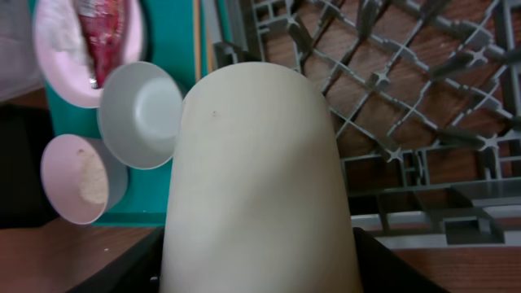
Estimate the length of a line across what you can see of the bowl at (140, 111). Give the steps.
Real size: about 11.8 cm
Edge pixels: (127, 165), (151, 64)
Size in pixels = sqrt((151 - 127)^2 + (165 - 64)^2) = 104 px
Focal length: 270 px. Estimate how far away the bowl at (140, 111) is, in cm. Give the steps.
Distance = focal length * real size / size in pixels = 270 * 11.8 / 104 = 30.6 cm
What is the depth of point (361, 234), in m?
0.09
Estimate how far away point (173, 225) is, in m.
0.08
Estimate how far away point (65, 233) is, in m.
0.44
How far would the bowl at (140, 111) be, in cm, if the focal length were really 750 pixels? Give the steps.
Distance = focal length * real size / size in pixels = 750 * 11.8 / 104 = 85.1 cm
